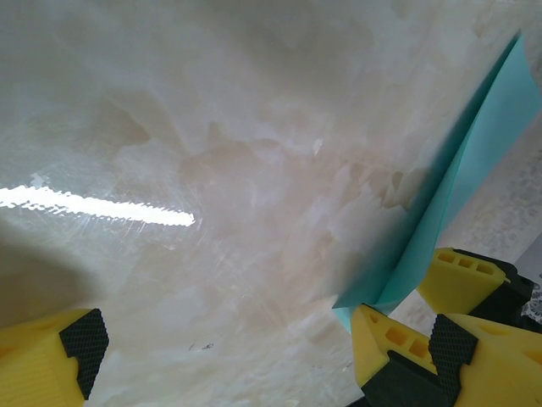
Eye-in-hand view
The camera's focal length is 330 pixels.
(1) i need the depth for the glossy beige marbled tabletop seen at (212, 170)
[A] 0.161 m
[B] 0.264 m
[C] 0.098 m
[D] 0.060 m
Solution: [C] 0.098 m
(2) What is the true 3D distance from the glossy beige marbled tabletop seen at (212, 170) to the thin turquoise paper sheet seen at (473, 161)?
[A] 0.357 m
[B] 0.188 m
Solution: [B] 0.188 m
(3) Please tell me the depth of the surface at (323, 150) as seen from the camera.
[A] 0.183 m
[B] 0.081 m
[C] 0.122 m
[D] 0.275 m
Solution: [C] 0.122 m
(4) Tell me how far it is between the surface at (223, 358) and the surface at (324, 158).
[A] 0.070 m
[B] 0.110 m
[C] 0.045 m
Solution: [B] 0.110 m
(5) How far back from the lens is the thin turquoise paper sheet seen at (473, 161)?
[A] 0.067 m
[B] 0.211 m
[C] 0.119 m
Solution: [B] 0.211 m
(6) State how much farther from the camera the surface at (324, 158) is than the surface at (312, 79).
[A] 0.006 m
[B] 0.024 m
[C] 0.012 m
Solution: [B] 0.024 m
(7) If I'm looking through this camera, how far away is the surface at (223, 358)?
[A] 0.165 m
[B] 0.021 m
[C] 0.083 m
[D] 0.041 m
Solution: [A] 0.165 m
